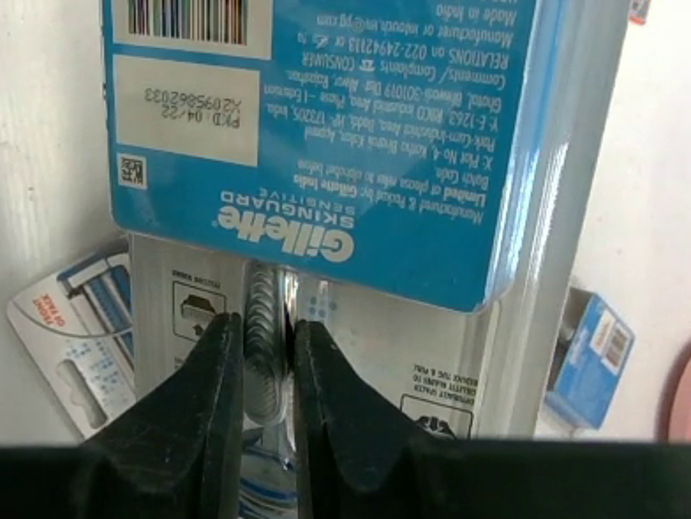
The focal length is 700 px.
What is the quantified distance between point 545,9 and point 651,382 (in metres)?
0.579

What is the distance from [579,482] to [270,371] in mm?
110

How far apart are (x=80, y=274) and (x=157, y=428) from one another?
0.225 m

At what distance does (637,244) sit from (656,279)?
0.145 ft

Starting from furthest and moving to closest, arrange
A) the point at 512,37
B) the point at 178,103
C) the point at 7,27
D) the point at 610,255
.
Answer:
the point at 610,255 → the point at 7,27 → the point at 178,103 → the point at 512,37

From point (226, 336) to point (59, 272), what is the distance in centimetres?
18.8

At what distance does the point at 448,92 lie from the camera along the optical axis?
0.111 metres

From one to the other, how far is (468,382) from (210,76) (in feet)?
0.254

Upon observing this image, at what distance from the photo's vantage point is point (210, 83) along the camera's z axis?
0.408ft

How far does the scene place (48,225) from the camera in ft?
0.963

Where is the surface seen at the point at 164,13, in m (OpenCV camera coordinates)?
(-0.033, -0.045, 0.122)

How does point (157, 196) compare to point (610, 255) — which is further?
point (610, 255)

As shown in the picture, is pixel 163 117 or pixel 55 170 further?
pixel 55 170

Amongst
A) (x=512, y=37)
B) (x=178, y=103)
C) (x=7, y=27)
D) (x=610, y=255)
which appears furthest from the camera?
(x=610, y=255)

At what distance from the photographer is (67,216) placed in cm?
29.8

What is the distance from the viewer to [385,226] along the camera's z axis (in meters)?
0.123

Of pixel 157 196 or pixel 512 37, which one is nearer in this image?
pixel 512 37

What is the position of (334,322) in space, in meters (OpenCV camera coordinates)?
(-0.003, 0.013, 0.142)

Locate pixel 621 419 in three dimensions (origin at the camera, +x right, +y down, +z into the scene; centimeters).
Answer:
(22.2, 12.9, 59.2)

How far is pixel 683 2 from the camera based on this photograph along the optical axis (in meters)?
0.617

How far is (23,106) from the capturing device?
283mm

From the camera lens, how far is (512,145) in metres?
0.111

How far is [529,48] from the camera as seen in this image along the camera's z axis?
10.5cm
